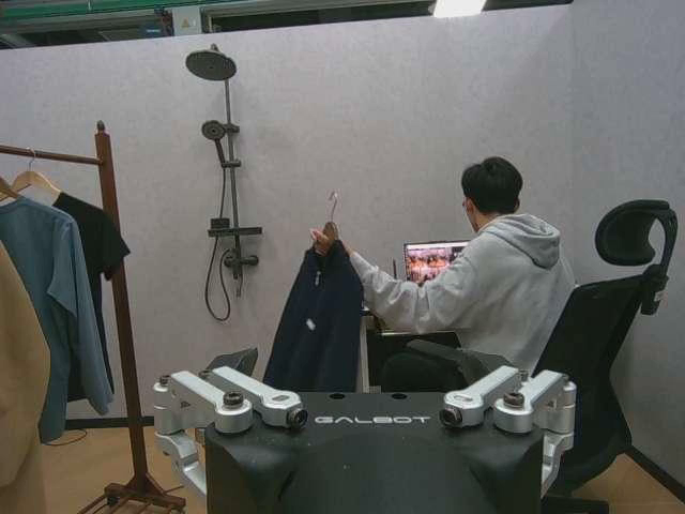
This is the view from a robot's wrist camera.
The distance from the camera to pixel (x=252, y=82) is 7.5 feet.
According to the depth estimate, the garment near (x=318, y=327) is 3.6 feet from the camera.
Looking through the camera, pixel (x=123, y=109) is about 7.6 feet away.
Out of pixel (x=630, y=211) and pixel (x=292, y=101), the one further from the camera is pixel (x=292, y=101).
